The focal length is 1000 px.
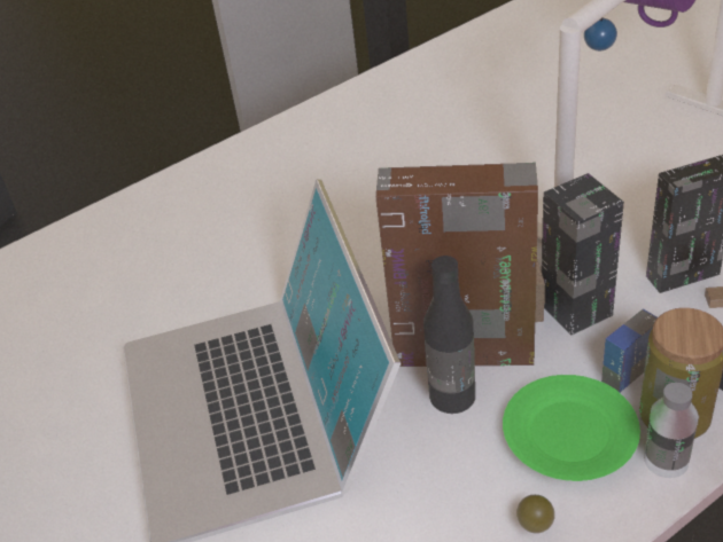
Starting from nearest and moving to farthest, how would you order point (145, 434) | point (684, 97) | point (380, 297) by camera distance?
point (145, 434), point (380, 297), point (684, 97)

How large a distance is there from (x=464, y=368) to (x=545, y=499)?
0.186 m

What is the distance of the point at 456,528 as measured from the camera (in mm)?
1149

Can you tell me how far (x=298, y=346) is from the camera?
135.2cm

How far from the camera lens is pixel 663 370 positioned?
113.6 centimetres

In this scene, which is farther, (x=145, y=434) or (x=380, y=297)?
(x=380, y=297)

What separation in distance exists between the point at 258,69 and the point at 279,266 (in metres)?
1.319

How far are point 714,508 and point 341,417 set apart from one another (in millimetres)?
944

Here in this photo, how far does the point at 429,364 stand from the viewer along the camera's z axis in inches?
48.47

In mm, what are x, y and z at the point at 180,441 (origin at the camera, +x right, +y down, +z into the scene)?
(-229, 217, 1267)

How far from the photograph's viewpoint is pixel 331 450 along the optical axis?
1225mm

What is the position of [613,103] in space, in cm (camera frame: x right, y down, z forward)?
(43.8, -29.2, 173.9)

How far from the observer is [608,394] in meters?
1.253

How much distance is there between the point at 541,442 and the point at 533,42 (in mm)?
955

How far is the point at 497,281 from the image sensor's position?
3.997 ft

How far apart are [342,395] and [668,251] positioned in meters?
0.489

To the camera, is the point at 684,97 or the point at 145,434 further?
the point at 684,97

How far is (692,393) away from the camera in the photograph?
1.142 m

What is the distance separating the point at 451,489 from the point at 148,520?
0.361 metres

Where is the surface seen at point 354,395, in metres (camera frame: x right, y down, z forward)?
(-0.009, 0.146, 1.163)

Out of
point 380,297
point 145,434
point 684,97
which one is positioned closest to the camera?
point 145,434

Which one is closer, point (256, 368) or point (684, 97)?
point (256, 368)

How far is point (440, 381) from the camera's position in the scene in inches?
48.60
